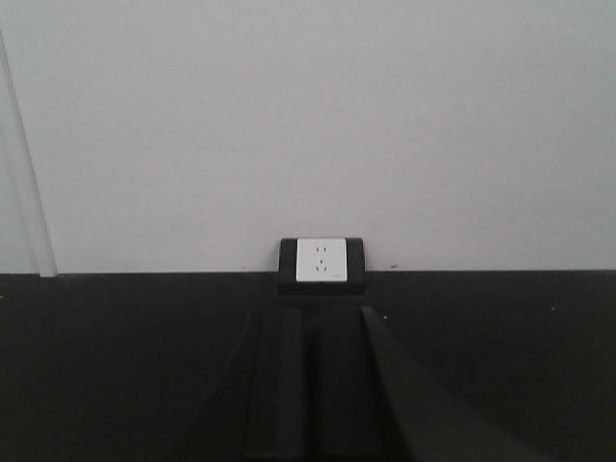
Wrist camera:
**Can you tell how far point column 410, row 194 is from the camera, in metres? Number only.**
0.818

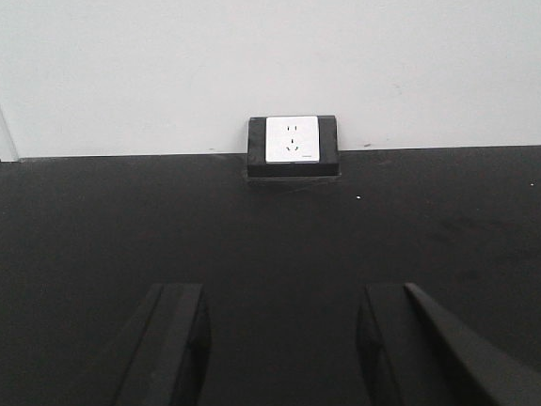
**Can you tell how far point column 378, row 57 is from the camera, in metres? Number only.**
0.726

